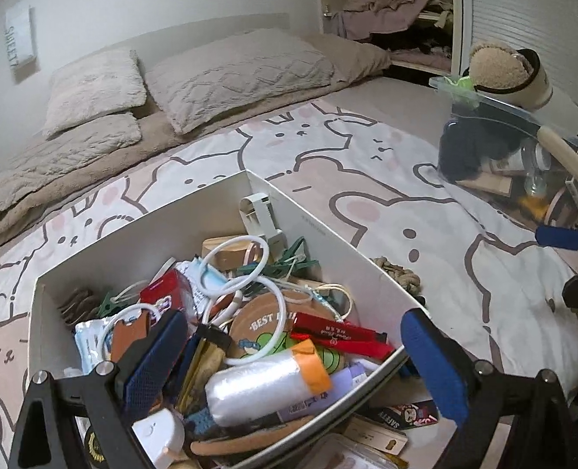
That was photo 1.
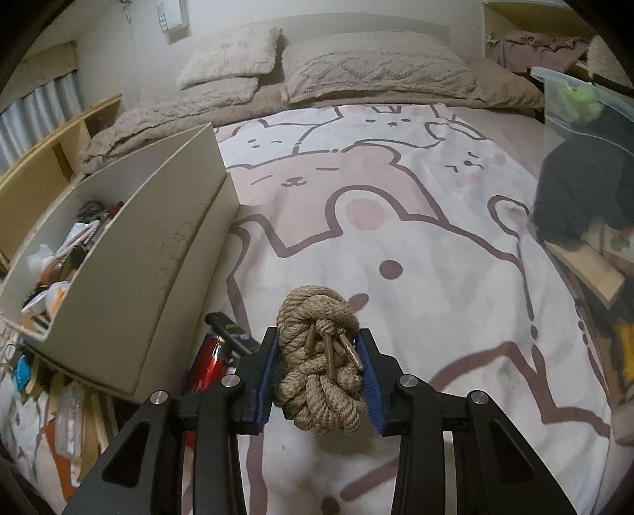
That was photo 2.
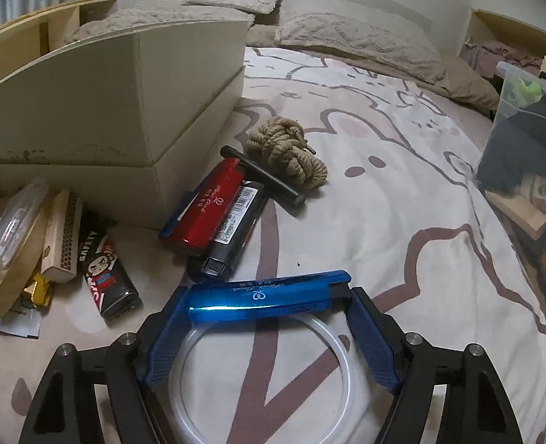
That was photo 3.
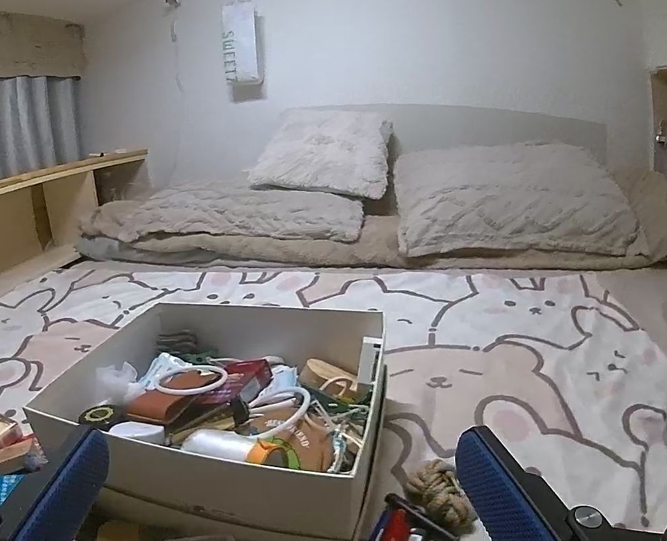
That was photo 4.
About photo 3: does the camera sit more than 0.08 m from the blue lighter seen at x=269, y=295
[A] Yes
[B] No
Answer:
A
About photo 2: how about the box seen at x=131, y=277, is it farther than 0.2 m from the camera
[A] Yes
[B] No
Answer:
B
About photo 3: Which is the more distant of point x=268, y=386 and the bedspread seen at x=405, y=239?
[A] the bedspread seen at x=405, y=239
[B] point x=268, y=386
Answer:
A
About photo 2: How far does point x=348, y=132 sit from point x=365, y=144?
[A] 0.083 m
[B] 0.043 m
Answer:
A
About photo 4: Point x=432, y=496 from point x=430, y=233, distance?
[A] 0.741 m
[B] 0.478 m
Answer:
A
